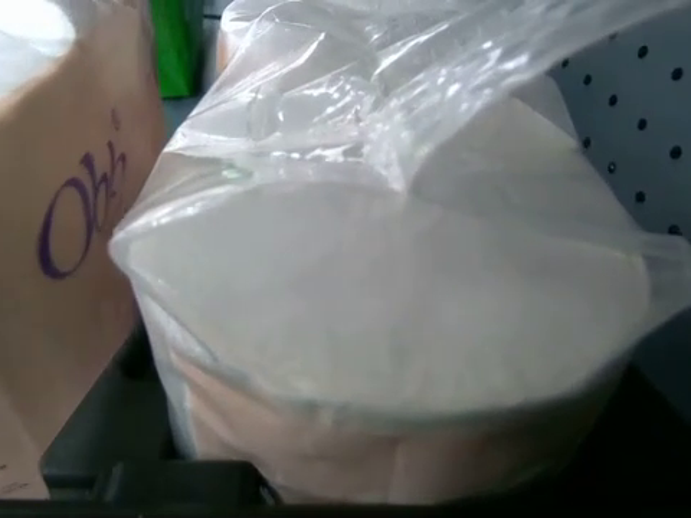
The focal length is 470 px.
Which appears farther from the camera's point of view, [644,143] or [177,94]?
[177,94]

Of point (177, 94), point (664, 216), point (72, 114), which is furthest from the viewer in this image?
point (177, 94)

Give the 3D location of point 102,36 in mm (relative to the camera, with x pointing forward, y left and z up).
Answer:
(100, 54, 50)

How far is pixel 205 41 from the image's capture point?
0.494 m

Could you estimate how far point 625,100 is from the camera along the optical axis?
256 mm

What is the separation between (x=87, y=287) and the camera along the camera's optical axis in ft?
0.337

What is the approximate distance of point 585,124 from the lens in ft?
0.914

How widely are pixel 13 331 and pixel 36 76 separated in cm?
4.9

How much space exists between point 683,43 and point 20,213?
28.2cm

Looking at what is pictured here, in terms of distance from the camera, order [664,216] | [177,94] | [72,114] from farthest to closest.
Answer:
[177,94] → [664,216] → [72,114]

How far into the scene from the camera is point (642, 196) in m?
0.248

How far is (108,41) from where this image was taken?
4.07 inches

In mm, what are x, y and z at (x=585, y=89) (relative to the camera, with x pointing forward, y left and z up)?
(281, -142, 100)

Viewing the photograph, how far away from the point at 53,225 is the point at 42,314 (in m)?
0.019

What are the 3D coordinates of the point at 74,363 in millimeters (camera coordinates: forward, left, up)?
(106, 64, -25)

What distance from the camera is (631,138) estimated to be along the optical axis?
25.1 cm

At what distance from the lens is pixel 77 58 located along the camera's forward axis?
8.7cm

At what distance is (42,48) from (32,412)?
78 millimetres

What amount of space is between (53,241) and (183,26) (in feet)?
1.377

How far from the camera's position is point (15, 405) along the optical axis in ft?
0.316
